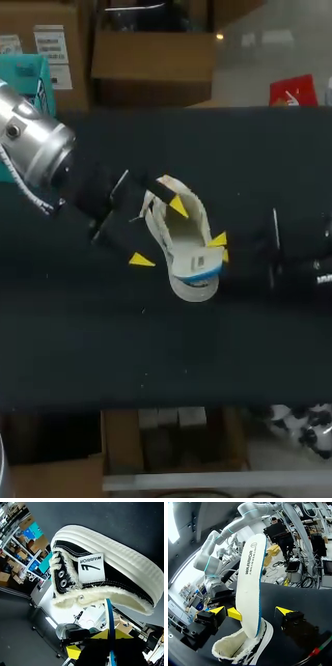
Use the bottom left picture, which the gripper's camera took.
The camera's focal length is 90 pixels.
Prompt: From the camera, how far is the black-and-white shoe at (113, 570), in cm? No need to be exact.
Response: Approximately 10 cm.

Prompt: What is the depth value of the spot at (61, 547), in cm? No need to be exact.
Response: Around 16 cm.

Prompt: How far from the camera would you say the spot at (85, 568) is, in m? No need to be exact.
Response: 0.11 m or so.

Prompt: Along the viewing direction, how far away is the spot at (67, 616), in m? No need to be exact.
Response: Depth: 3.38 m.

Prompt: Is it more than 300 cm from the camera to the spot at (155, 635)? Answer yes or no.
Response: No

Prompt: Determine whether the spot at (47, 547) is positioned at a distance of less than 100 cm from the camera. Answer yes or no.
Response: No

